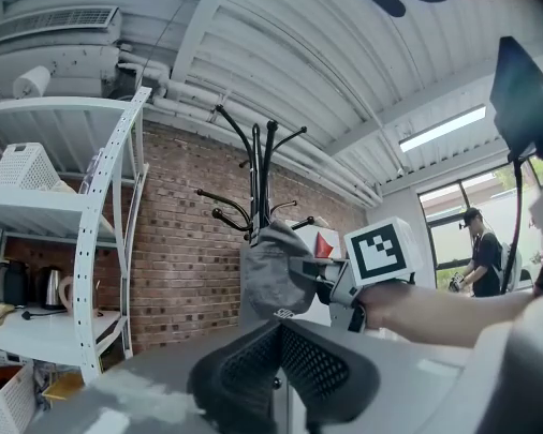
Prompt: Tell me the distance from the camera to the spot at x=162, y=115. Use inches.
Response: 43.8

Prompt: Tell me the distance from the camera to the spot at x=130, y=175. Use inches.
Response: 31.7

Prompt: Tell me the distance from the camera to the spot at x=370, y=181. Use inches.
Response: 116.9

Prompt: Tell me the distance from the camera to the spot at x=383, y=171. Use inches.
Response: 105.2

